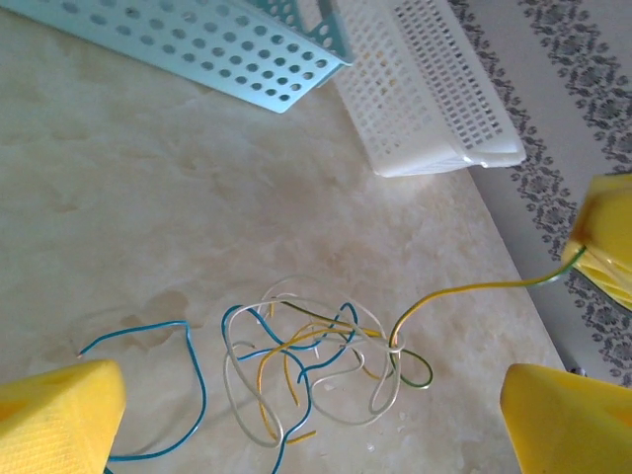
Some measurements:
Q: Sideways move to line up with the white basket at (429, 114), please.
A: right by 10.5 centimeters
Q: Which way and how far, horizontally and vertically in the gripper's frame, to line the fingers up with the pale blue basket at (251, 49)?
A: left by 4.5 centimeters, up by 7.3 centimeters
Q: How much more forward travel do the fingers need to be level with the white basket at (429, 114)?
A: 29.8 centimeters
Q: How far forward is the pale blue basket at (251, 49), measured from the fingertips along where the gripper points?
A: 24.1 centimeters
